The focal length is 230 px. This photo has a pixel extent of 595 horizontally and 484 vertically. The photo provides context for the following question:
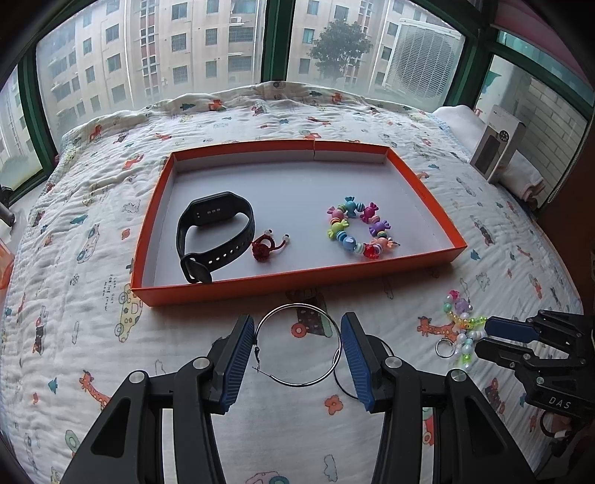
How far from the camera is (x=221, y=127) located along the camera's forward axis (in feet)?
1.08

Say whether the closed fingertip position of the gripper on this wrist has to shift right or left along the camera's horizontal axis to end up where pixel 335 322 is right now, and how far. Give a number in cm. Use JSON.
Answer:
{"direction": "right", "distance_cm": 2.8}

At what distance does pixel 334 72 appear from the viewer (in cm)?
41.8

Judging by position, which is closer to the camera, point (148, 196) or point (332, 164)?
point (148, 196)

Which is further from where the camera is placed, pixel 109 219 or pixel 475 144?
pixel 475 144

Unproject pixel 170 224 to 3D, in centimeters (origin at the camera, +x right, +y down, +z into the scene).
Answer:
(-12.8, -3.4, 20.1)

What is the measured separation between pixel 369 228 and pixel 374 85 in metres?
0.52

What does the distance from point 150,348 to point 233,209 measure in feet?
0.46

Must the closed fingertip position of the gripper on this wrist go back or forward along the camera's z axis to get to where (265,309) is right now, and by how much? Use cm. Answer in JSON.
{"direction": "forward", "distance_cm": 3.5}

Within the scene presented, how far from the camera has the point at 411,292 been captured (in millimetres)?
185

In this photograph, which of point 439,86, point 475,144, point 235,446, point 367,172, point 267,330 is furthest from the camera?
point 439,86

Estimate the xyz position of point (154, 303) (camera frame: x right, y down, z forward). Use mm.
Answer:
(-110, 34, 148)

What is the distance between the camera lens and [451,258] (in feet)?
0.66

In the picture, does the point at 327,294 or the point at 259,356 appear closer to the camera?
the point at 259,356

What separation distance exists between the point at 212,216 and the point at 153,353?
129 millimetres

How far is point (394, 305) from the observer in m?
0.18

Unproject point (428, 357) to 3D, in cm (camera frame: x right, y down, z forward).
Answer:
(10.5, 8.0, 15.1)

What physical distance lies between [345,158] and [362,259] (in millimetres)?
169

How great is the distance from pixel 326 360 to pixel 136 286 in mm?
146

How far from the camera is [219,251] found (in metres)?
0.14

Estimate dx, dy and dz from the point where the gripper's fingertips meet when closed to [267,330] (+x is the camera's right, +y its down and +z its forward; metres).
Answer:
(-0.021, 0.016, 0.025)

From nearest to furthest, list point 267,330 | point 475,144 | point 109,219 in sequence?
point 267,330
point 109,219
point 475,144

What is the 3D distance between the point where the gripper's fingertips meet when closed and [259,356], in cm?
4.3

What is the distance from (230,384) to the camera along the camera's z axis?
0.241ft

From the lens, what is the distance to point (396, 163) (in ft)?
0.92

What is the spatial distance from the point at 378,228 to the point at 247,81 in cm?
44.7

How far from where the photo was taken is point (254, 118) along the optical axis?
351mm
